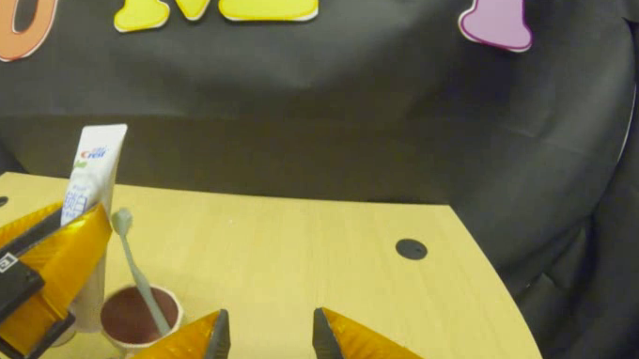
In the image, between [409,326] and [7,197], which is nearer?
[409,326]

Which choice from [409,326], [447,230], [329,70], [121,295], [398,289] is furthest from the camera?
[447,230]

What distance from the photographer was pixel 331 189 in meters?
0.554

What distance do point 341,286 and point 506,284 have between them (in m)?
0.636

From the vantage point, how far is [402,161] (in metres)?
0.524

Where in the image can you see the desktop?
(307, 270)

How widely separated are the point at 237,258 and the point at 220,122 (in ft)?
0.800

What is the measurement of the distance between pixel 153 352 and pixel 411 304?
0.328 metres

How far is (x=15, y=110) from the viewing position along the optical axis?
0.414 m

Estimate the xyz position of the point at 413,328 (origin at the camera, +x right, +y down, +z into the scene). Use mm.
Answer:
(117, 188, 307)

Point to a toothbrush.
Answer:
[145,291]

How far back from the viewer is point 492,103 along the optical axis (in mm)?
465

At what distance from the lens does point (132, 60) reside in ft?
1.328

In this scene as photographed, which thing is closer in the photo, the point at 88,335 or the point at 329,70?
the point at 88,335

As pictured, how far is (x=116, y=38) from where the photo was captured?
0.384 meters

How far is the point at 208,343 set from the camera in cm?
10.5

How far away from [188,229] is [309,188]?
0.225 meters

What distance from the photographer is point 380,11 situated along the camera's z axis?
0.388m

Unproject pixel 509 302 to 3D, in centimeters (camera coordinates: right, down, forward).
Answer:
(28.3, 18.4, 34.9)
